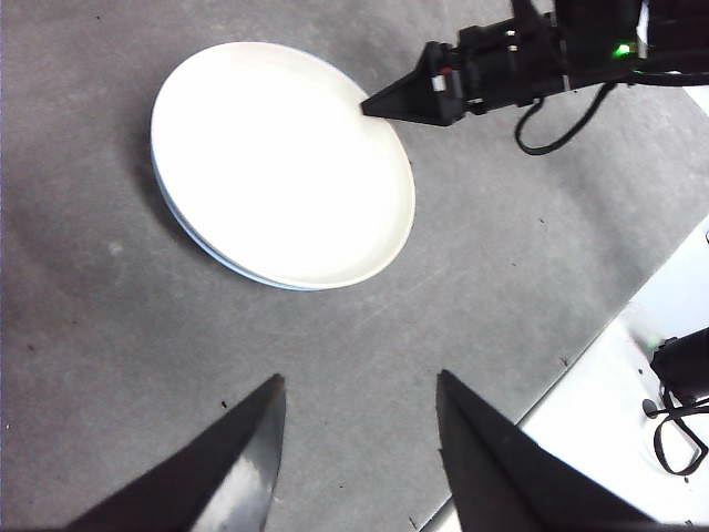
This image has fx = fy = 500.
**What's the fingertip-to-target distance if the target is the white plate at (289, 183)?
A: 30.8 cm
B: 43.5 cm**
A

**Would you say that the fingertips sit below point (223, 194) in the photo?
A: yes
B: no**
A

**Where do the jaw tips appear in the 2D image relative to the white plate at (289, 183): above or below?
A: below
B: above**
A

